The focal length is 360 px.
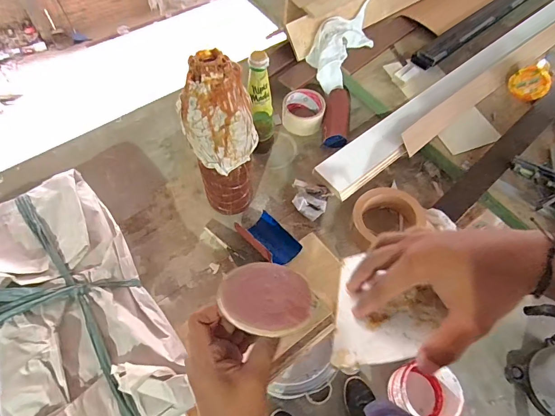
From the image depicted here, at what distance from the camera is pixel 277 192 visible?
69.2cm

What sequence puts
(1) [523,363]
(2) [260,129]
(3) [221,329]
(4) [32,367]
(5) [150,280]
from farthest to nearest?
(1) [523,363] > (2) [260,129] > (5) [150,280] > (4) [32,367] > (3) [221,329]

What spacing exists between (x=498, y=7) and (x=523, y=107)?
35.1 cm

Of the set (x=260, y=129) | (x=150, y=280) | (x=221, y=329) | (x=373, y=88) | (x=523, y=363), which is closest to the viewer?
(x=221, y=329)

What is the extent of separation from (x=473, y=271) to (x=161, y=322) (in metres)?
0.374

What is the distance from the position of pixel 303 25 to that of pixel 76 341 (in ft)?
2.405

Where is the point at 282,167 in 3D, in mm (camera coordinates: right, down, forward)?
(9, -81, 716)

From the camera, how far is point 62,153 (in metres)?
0.709

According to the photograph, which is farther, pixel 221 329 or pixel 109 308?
pixel 109 308

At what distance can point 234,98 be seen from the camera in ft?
1.436

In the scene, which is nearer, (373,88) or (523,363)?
(373,88)

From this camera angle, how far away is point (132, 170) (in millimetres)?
698

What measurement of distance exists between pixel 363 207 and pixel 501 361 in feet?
3.603

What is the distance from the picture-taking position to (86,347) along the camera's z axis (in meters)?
0.437

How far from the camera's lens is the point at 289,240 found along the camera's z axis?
60.1cm

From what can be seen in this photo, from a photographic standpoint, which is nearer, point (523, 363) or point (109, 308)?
point (109, 308)

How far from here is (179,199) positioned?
2.223 ft

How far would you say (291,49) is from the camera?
805 millimetres

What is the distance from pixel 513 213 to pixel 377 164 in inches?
9.90

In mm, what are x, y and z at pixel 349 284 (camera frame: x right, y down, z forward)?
(72, 77, 357)

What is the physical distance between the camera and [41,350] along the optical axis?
419mm

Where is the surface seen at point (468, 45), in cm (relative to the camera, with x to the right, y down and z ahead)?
(45.0, -38.2, 83.8)

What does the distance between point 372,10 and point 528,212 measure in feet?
1.981
